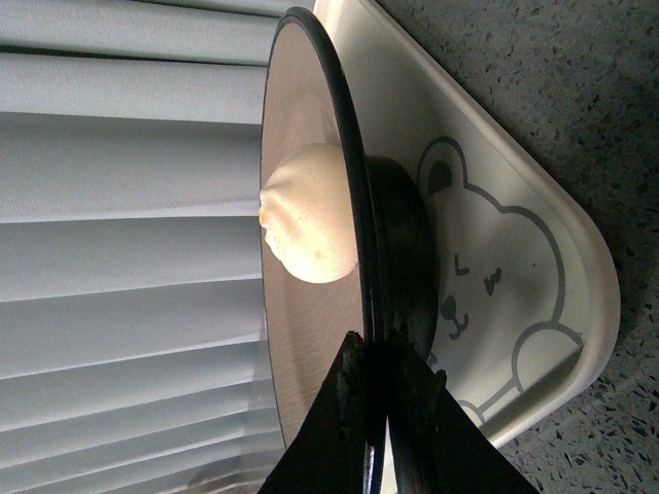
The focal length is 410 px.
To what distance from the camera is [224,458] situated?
3.334ft

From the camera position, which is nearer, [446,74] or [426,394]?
[426,394]

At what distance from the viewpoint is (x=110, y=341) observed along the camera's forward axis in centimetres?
54.3

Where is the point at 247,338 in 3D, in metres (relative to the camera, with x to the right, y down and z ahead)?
(-0.125, 0.131, 0.625)

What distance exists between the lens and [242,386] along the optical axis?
77.0 centimetres

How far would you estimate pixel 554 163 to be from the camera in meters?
0.114

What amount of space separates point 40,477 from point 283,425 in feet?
2.595

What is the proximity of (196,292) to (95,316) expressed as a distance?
129 mm

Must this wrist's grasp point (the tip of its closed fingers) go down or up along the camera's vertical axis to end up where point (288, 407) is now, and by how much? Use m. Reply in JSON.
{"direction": "down", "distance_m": 0.067}

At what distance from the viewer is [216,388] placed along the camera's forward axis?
74.3 centimetres

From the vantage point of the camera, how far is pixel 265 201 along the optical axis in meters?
0.166

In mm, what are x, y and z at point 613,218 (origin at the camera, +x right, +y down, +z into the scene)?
(69, -8, 99)

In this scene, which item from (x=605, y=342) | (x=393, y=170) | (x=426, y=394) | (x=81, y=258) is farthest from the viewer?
(x=81, y=258)

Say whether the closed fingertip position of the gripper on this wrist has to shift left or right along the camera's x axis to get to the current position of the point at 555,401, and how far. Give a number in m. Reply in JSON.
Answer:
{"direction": "right", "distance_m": 0.051}

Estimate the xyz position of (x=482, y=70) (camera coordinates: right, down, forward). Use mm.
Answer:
(53, -63, 141)

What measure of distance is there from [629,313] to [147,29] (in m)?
0.324

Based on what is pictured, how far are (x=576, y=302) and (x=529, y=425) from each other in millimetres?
39

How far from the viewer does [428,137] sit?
16.8cm

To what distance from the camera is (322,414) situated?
0.071 m

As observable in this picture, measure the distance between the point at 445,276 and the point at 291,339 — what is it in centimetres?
11.6

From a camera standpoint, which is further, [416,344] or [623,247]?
[416,344]

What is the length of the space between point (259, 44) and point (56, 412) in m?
0.610

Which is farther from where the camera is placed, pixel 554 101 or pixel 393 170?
pixel 393 170

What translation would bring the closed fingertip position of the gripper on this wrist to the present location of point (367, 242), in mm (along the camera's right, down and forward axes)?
(0, -25, -11)

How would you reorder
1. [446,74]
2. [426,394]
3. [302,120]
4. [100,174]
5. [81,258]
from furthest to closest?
[81,258], [100,174], [302,120], [446,74], [426,394]

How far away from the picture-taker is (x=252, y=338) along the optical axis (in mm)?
636

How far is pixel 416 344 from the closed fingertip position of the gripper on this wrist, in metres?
0.063
